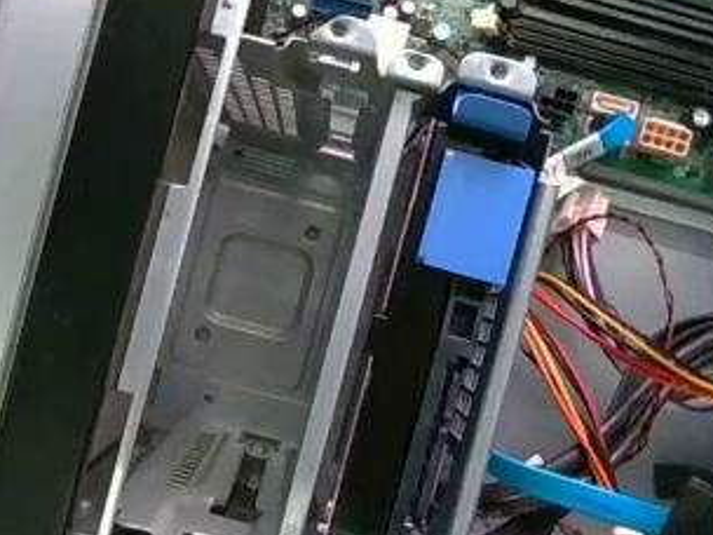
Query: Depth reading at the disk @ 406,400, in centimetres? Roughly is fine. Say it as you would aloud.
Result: twenty-one centimetres
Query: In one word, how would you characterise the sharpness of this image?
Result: Soft
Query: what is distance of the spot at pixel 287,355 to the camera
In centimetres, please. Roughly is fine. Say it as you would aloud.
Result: thirty-six centimetres
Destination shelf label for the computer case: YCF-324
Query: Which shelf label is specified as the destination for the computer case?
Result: Shelf label YCF-324
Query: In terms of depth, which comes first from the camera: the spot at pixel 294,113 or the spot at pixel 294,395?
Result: the spot at pixel 294,113
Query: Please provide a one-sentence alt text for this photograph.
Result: The open interior of a computer case shows metal bays, cables and part of a circuit board.
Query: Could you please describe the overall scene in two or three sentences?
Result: The photograph looks into an opened computer case with an empty metal bay beside a dark unit bearing blue parts. Coloured wires and blue cabling lie to the right. Part of a green circuit board is visible along the top.
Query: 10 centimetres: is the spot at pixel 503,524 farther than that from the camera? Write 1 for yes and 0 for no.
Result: 1
